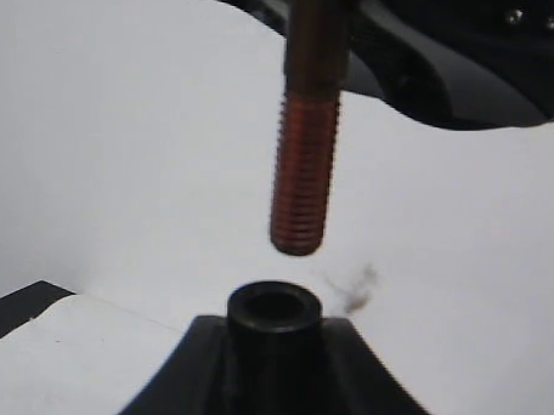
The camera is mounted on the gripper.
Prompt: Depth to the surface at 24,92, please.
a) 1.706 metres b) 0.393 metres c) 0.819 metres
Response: c

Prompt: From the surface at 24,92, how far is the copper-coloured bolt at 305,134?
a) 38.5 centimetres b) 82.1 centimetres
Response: b

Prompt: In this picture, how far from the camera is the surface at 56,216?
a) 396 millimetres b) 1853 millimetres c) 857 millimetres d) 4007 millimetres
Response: c

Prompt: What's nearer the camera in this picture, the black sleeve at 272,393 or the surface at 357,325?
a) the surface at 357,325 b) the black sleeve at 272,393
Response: b

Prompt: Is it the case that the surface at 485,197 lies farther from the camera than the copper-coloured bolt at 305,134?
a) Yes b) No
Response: a

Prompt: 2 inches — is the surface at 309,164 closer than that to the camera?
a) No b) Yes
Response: a

